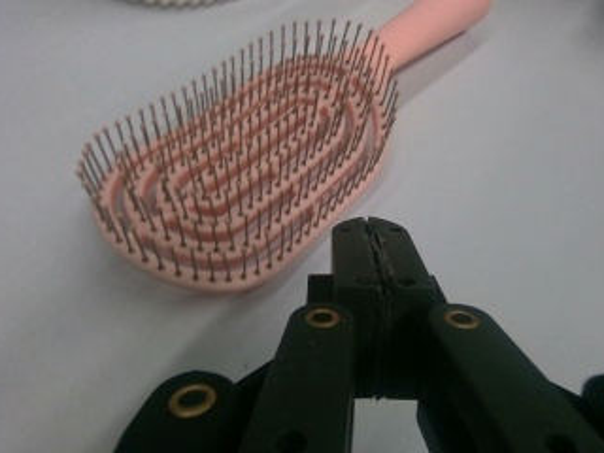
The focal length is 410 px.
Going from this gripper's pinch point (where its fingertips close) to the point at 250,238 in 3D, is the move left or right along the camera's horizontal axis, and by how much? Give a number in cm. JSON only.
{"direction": "left", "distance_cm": 3.6}

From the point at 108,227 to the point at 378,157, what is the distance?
109mm

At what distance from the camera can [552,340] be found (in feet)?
0.48

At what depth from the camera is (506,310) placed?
0.491ft

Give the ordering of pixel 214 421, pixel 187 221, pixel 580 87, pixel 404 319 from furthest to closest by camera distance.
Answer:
1. pixel 580 87
2. pixel 187 221
3. pixel 404 319
4. pixel 214 421

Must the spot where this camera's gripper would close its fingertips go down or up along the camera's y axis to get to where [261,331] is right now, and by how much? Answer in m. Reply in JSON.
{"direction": "down", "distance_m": 0.027}

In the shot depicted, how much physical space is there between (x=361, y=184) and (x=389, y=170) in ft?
0.05

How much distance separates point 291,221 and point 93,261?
69mm

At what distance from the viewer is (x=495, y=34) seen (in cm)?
23.6

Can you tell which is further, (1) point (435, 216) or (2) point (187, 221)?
(1) point (435, 216)

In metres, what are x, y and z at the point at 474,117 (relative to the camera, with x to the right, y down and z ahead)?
(0.087, -0.054, 0.199)

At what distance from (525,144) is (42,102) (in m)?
0.22

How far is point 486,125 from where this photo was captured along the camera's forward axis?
19.7cm

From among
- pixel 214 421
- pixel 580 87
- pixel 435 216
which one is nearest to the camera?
pixel 214 421

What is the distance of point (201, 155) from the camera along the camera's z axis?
165 millimetres

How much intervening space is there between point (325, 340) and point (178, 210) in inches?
4.01

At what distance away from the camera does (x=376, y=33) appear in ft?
0.66

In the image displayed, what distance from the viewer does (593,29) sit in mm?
253

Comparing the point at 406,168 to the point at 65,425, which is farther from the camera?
the point at 406,168

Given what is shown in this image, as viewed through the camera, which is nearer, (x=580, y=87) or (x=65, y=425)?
(x=65, y=425)

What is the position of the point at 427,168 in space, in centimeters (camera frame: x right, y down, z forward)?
(5.6, -2.6, 17.9)

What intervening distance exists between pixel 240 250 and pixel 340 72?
9.9 centimetres

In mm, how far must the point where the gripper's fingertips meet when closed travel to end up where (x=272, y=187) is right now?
60

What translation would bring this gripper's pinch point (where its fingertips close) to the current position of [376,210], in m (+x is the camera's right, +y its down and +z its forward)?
(0.013, -0.014, 0.053)

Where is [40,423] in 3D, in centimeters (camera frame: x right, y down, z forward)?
(-7.2, 5.5, 11.8)

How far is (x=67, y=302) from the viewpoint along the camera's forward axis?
135 mm

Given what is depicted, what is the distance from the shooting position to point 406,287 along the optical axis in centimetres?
7.5
